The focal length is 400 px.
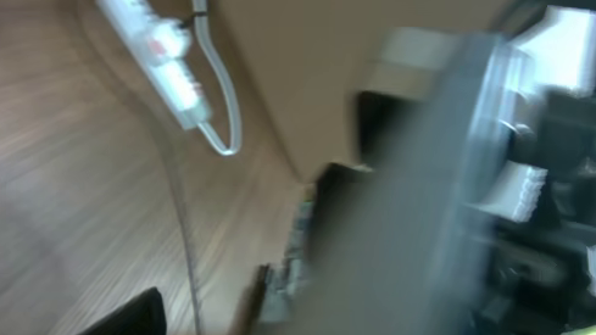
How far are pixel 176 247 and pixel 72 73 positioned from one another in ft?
0.723

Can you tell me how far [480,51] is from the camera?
8.9 centimetres

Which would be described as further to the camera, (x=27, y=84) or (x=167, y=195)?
(x=167, y=195)

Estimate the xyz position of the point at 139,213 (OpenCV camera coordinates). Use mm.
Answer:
(-173, 51, 434)

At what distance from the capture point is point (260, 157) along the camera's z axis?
2.609 ft

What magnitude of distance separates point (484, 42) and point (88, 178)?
386 millimetres

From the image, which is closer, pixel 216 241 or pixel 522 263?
pixel 522 263

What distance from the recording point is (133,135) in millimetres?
464

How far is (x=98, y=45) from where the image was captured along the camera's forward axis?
458 millimetres

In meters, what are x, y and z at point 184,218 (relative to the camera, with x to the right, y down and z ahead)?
(-0.144, 0.065, 0.504)

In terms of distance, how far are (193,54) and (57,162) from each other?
0.363 m

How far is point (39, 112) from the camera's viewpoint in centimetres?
35.7

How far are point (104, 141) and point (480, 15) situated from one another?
2.372 feet

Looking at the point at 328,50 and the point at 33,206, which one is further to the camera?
the point at 328,50

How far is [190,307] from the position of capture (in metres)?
0.462

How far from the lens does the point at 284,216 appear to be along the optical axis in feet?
2.680

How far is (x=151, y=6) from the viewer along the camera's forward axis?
0.591 metres

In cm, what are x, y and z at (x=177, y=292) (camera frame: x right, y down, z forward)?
(-13.6, 14.2, 44.7)

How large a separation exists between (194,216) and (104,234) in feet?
0.504

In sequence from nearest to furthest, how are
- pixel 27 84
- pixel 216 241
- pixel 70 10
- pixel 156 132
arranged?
pixel 27 84, pixel 70 10, pixel 156 132, pixel 216 241

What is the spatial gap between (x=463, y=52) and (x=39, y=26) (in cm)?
43.2

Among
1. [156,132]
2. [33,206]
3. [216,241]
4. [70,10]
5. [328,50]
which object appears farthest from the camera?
[328,50]

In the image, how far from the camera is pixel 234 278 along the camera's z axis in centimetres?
56.7
